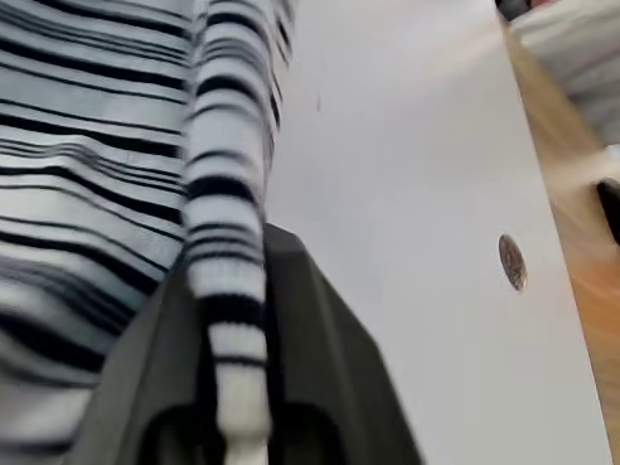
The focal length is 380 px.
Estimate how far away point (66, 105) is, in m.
0.105
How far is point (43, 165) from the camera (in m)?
0.095
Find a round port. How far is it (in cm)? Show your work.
Location: (512, 261)
Edge pixels: (502, 235), (522, 288)
Size in pixels = sqrt((522 - 502)**2 + (288 - 235)**2) = 57 px
Physical size ~ 4.0 cm
Distance = focal length * physical size / size in pixels = 380 * 4.0 / 57 = 26.7 cm
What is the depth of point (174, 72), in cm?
11.9
